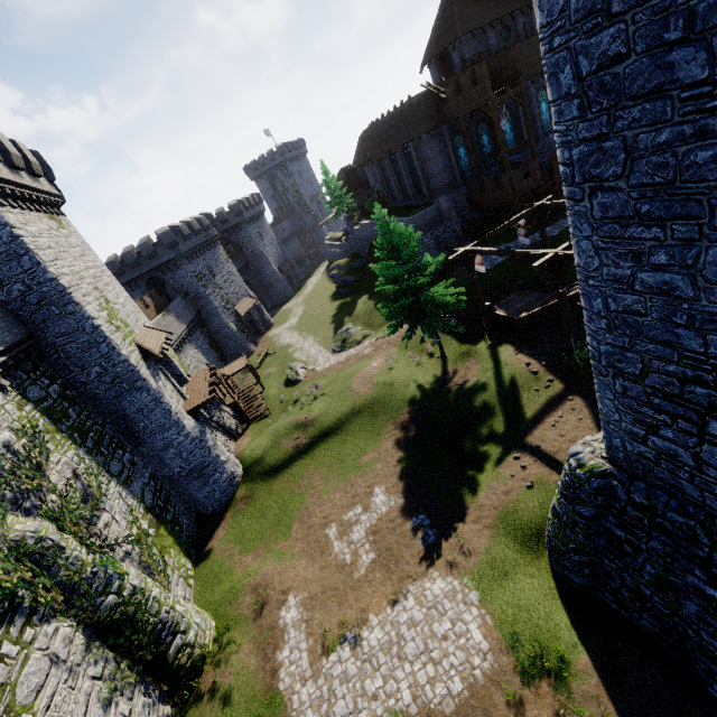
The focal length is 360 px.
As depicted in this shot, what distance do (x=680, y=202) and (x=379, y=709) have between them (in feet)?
48.0

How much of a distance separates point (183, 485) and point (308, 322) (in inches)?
1144

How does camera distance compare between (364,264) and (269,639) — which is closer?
(269,639)

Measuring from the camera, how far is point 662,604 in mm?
8625

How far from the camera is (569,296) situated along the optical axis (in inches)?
698

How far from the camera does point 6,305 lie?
16875 mm

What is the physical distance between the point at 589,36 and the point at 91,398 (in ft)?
77.5

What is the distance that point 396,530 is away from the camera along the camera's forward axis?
640 inches

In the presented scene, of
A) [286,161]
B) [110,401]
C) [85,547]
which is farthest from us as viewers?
[286,161]

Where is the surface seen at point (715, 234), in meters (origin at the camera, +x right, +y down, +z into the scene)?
(4.44, -1.54, 4.46)

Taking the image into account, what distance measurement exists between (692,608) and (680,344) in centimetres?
648

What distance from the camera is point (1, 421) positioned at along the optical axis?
13.4 m

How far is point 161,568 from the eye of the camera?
53.8 ft

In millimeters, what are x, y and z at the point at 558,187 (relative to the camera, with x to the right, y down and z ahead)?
(17972, -15354, 32219)

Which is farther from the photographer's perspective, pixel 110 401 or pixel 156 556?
pixel 110 401

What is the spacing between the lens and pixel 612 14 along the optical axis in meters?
4.15

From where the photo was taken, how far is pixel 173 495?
861 inches

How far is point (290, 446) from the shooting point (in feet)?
80.7

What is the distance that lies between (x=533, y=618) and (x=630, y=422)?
7673 mm

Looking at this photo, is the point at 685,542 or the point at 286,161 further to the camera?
the point at 286,161

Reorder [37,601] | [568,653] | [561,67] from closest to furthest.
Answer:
[561,67]
[568,653]
[37,601]

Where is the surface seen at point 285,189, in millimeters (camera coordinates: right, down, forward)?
(-16362, -37596, 79938)

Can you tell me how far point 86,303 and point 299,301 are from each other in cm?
4030
